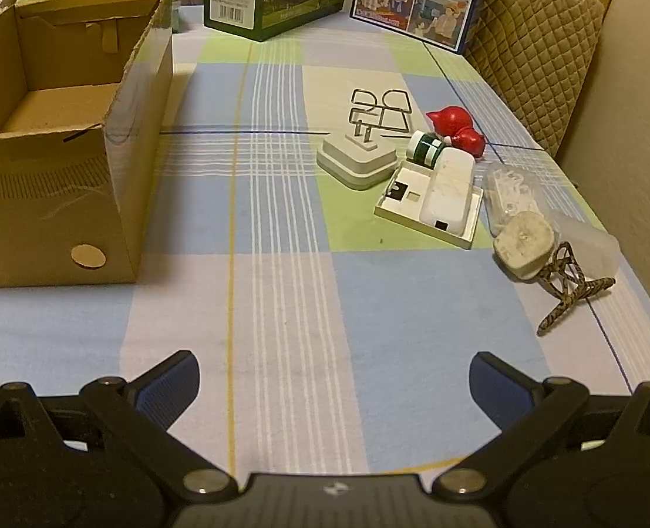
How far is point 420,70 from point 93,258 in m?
0.55

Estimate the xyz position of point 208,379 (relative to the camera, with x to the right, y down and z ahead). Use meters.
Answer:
(-0.072, 0.071, 0.258)

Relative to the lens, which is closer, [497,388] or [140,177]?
[497,388]

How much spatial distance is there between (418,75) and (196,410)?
0.56 m

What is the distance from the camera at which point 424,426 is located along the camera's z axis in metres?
0.26

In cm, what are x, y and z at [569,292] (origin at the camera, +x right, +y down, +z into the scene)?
(21.1, 2.7, 33.6)

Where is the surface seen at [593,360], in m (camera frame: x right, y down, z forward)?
(0.214, 0.079, 0.298)

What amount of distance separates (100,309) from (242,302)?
10.2cm

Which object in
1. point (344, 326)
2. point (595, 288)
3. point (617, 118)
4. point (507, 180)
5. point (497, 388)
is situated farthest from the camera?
point (617, 118)

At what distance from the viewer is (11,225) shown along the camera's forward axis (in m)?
0.23

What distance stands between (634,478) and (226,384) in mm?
237

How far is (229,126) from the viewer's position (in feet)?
1.48

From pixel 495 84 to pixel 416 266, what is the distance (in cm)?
71.3

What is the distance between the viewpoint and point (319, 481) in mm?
62

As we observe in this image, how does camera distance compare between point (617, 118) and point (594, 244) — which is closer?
point (594, 244)

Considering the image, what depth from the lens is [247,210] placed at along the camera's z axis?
1.199ft

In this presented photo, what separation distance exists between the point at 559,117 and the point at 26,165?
1.08 m

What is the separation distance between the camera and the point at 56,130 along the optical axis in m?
0.20

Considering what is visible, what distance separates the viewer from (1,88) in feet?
1.25

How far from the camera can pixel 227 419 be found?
0.24 m

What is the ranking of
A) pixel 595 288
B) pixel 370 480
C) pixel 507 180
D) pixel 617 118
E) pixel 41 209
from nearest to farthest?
pixel 370 480 → pixel 41 209 → pixel 595 288 → pixel 507 180 → pixel 617 118

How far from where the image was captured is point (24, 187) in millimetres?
214

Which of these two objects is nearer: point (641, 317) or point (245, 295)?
point (245, 295)
